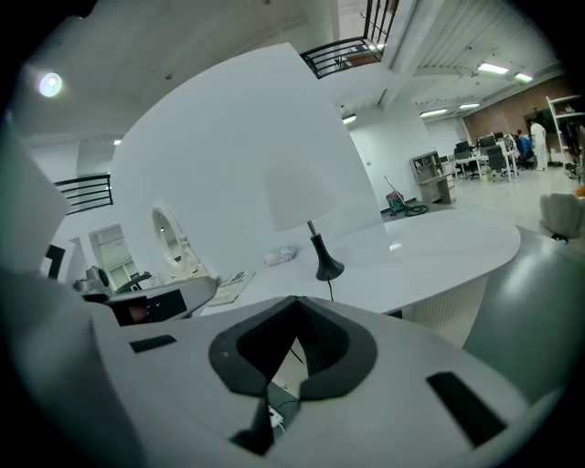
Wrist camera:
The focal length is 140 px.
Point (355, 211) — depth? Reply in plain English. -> 666mm.
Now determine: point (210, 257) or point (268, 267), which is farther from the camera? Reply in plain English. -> Looks like point (210, 257).
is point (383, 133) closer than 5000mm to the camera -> Yes
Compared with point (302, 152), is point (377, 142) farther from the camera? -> Yes
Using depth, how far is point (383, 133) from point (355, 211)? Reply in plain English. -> Close to 3236mm.
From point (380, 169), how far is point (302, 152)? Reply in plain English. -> About 2973mm apart.
